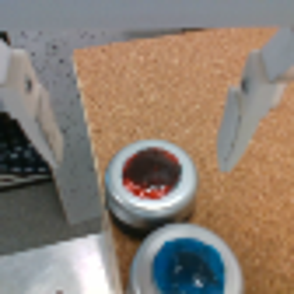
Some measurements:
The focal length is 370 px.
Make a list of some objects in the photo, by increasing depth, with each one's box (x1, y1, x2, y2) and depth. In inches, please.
silver blue round container: [126, 224, 245, 294], 8.4 in
silver blue round container: [105, 140, 196, 228], 9.8 in
silver red round container: [105, 140, 196, 228], 9.9 in
silver metal plate: [0, 234, 116, 294], 27.2 in
black keyboard: [0, 112, 49, 189], 64.2 in

